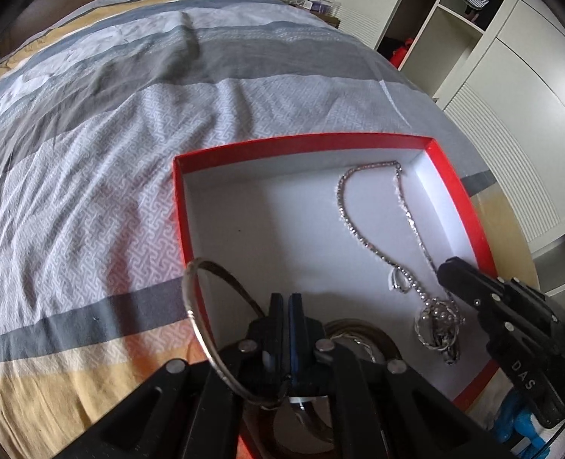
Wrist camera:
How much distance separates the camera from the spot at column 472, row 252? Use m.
0.147 m.
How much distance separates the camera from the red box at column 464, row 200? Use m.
0.147 m.
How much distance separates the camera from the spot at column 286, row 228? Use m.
0.144 m.
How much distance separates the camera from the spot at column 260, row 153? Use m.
0.130 m.
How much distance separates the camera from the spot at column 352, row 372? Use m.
0.062 m.
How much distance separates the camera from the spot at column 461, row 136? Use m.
0.270 m.
